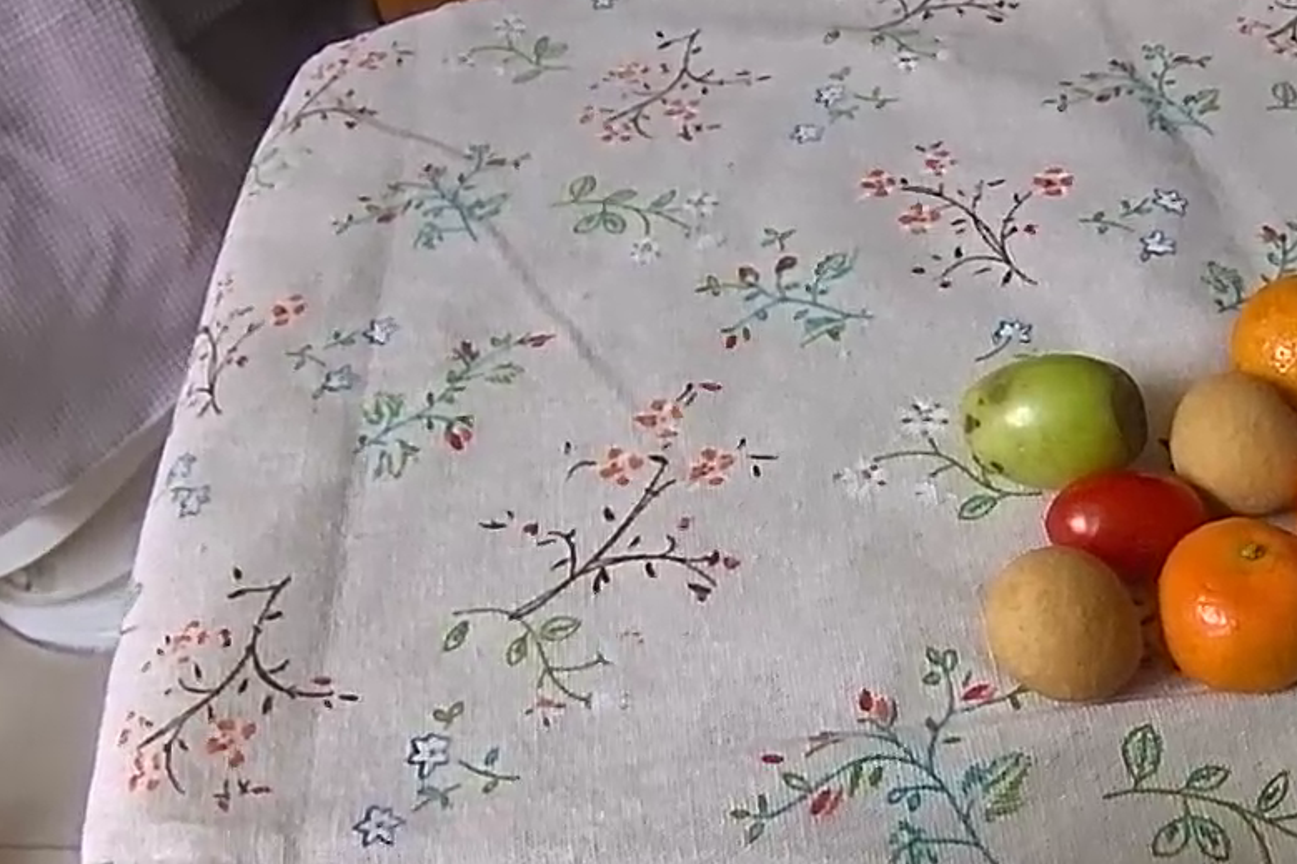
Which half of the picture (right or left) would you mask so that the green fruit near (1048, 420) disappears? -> right
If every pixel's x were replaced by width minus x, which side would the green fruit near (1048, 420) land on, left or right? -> left
